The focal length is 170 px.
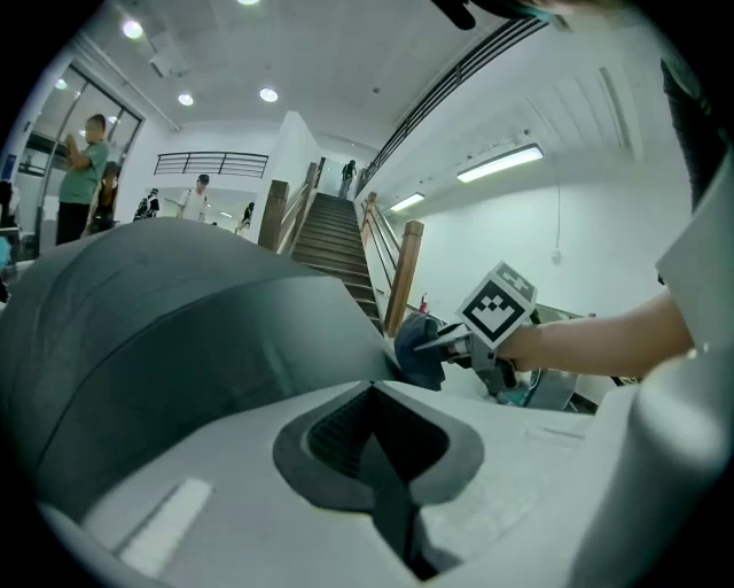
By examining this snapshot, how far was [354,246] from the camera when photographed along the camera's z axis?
309.9 centimetres

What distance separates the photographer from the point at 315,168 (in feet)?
10.06

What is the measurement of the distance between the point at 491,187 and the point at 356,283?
2.54 meters

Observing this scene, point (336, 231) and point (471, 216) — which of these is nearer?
point (471, 216)

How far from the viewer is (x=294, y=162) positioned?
5.615 feet

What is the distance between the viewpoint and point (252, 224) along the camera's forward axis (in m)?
1.26

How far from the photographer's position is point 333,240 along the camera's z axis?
2987 mm

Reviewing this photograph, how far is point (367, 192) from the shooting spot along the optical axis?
3781 mm

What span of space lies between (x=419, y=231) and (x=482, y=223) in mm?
1406

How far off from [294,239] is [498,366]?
291.1 cm

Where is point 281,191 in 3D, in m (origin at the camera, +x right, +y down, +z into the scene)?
(-0.749, -0.884, 1.252)

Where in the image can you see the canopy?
(172, 333)

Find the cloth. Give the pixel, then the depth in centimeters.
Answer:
(418,349), 28.0 centimeters

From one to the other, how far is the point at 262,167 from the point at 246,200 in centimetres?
114.9

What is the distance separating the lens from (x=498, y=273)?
168mm

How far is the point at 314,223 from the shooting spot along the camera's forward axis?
324.1 centimetres

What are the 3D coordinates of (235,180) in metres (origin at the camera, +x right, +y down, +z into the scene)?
(-4.106, -3.505, 3.946)

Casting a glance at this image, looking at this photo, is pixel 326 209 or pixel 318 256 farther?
pixel 326 209

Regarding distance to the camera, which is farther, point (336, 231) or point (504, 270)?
point (336, 231)
